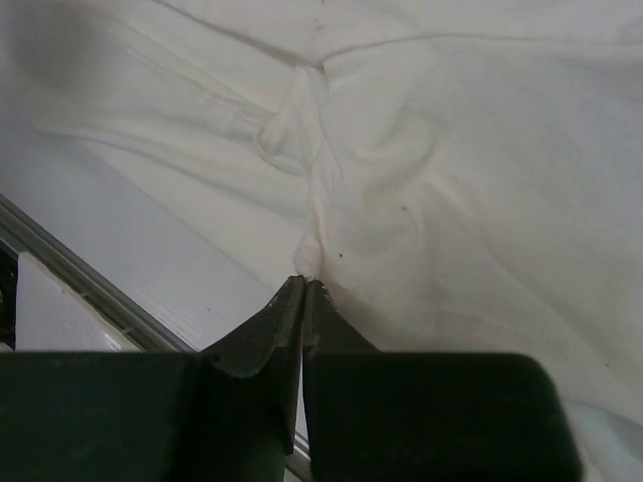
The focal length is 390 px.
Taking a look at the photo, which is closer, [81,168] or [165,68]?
[165,68]

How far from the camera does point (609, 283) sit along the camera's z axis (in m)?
0.138

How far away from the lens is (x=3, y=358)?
0.113ft

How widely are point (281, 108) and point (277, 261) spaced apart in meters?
0.078

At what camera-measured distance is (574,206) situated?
138 mm

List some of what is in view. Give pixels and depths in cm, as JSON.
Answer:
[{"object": "cloth", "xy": [451, 151], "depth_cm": 15.6}]

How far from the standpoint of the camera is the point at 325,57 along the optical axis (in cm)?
17.4

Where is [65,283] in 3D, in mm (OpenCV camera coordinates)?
(-208, 30, 316)

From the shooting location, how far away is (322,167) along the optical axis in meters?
0.183

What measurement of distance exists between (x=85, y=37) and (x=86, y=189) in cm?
9.9

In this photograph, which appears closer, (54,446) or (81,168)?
(54,446)

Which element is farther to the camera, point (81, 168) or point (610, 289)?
point (81, 168)

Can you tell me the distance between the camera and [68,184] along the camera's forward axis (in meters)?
0.289

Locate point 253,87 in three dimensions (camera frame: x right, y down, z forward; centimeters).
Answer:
(-3.4, -7.9, 19.4)

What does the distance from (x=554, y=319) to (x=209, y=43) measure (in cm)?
20.5

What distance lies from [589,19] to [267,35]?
0.422ft

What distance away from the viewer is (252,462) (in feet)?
0.219

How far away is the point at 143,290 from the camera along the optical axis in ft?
0.898
